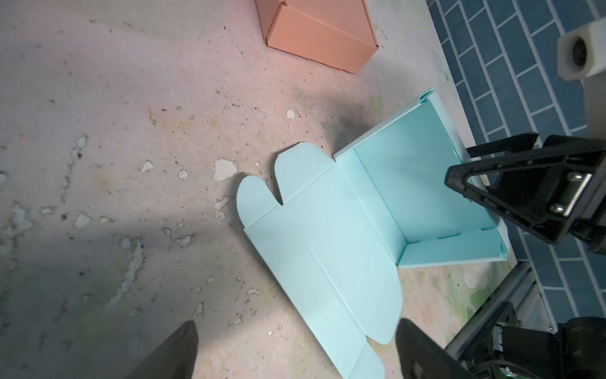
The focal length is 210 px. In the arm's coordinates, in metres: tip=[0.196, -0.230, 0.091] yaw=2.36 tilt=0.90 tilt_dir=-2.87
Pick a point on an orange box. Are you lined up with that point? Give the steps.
Orange box: pixel (323, 30)
Going straight down, the gripper lands at: (233, 307)
Error right in the picture ≈ 0.066 m
Error up in the picture ≈ 0.266 m
Picture right, in the arm's axes = (cos(yaw), sin(yaw)) = (cos(2.36), sin(2.36)) = (-0.710, 0.704)
Picture up, in the arm's axes = (-sin(yaw), cos(yaw)) = (-0.704, -0.710)
Move = error right × picture right + error up × picture up = 0.066 × (-0.710, 0.704) + 0.266 × (-0.704, -0.710) = (-0.234, -0.142) m
Target = tip + move = (0.196, -0.230) + (-0.234, -0.142) = (-0.038, -0.372) m
Length of the move = √((-0.234)² + (-0.142)²) = 0.274 m
Lined up (within 0.02 m)? 0.274 ≥ 0.02, so no
